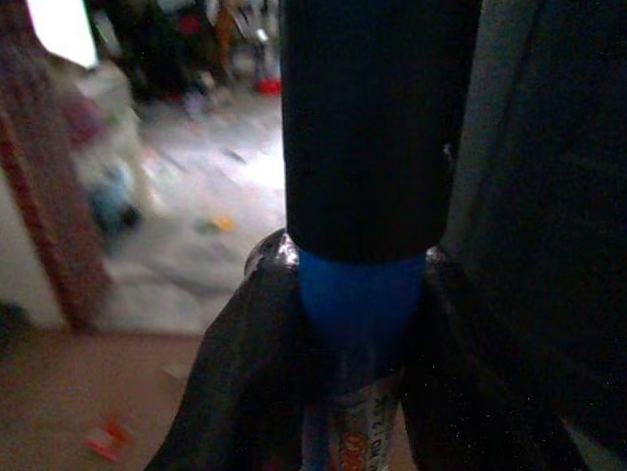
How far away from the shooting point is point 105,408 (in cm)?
94.7

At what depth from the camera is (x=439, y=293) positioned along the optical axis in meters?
0.07

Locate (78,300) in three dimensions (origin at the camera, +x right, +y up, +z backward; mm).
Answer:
(-621, -173, -1075)

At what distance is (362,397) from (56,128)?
111.1cm

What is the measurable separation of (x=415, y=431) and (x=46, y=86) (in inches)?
43.77

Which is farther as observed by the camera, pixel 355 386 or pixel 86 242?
pixel 86 242

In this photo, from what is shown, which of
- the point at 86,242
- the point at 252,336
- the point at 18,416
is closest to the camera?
the point at 252,336

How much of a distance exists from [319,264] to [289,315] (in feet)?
0.03

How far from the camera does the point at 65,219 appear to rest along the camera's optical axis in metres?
1.00

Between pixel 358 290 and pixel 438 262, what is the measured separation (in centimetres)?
2.1

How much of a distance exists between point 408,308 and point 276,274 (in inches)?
0.91

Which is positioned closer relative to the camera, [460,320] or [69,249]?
[460,320]

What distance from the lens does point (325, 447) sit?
0.278ft

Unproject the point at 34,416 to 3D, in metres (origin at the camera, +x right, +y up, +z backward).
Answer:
(-0.630, -0.409, -0.924)

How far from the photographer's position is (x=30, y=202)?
2.980 ft

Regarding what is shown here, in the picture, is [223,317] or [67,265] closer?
[223,317]

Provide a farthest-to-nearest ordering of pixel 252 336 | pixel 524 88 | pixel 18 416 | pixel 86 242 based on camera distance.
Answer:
1. pixel 86 242
2. pixel 18 416
3. pixel 524 88
4. pixel 252 336

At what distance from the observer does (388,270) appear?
60 millimetres

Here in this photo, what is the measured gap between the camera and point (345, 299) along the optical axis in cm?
6.2

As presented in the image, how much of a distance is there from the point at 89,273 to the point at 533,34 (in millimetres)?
1191

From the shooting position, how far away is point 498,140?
2.786ft

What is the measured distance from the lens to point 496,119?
0.83 meters

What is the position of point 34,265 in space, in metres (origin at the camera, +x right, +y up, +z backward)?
(-0.703, -0.075, -1.021)
